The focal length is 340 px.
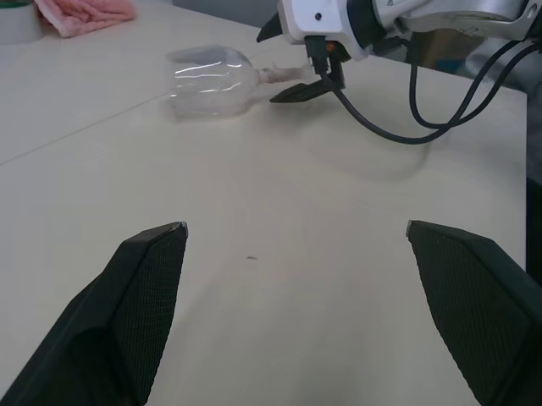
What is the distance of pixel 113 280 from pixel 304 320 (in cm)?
13.3

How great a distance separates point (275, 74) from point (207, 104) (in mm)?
92

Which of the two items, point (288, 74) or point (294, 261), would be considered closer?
point (294, 261)

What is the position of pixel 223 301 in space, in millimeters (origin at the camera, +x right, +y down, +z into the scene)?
(-27, 54, 187)

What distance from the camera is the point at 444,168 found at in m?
0.309

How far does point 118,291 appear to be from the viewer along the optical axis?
0.205ft

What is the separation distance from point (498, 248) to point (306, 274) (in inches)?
5.51

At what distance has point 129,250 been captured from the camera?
74 millimetres

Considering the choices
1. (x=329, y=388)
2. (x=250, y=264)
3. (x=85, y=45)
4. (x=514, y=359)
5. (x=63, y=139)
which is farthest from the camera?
(x=85, y=45)

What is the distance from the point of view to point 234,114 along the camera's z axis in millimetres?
364

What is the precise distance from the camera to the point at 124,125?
1.100 feet

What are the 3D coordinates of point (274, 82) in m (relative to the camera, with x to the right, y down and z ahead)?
(0.003, -0.147, 0.401)

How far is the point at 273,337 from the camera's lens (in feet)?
0.561

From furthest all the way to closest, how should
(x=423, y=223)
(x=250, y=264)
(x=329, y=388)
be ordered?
(x=250, y=264), (x=329, y=388), (x=423, y=223)

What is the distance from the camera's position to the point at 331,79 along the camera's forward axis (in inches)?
12.04

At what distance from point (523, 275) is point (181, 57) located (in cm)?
37.7

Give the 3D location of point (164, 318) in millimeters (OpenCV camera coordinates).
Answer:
(-26, 28, 80)

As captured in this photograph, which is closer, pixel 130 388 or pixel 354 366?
pixel 130 388

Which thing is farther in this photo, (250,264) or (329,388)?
(250,264)

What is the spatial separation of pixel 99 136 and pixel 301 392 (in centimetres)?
28.8

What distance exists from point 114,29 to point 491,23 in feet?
1.941

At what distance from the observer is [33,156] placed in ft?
0.938

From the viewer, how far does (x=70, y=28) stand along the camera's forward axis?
1.774ft
